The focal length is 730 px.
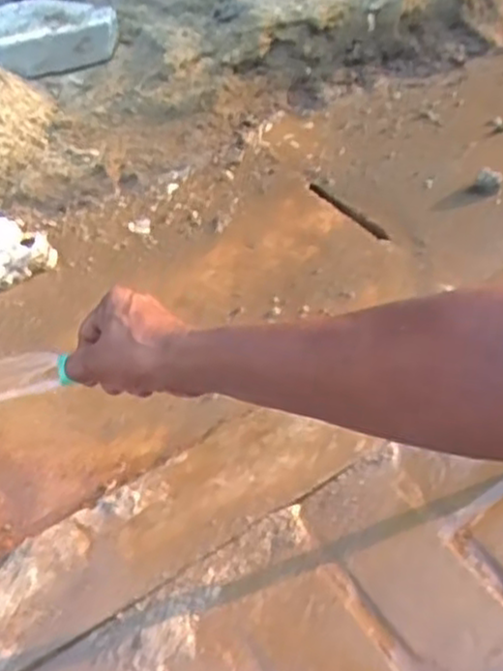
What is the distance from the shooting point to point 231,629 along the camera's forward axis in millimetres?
638

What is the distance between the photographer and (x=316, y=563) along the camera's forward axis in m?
0.678

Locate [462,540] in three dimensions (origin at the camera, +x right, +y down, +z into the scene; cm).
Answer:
(18.8, 18.2, 66.3)

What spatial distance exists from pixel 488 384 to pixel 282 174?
0.811 metres

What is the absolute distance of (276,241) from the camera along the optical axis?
995 mm

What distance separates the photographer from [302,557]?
679 millimetres

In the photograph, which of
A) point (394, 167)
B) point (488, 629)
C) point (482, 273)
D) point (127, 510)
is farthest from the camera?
point (394, 167)

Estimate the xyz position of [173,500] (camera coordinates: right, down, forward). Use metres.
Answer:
(-0.075, 0.159, 0.722)

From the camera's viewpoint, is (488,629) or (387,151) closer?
(488,629)

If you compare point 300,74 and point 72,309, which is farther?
point 300,74

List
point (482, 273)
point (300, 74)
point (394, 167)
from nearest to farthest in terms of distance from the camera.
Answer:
point (482, 273), point (394, 167), point (300, 74)

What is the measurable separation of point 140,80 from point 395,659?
94.6cm

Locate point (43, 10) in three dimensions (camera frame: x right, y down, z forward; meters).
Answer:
(-0.357, -0.557, 1.225)

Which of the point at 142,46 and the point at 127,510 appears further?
the point at 142,46

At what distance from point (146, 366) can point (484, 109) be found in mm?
824

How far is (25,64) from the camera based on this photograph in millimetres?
1165

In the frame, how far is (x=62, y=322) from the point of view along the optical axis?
937mm

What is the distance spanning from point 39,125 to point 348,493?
777mm

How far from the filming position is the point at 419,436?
0.402 meters

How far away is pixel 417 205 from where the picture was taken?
101.5cm

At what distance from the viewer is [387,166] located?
3.564 feet

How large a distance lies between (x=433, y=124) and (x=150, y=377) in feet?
2.626

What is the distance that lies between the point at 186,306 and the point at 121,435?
206 millimetres
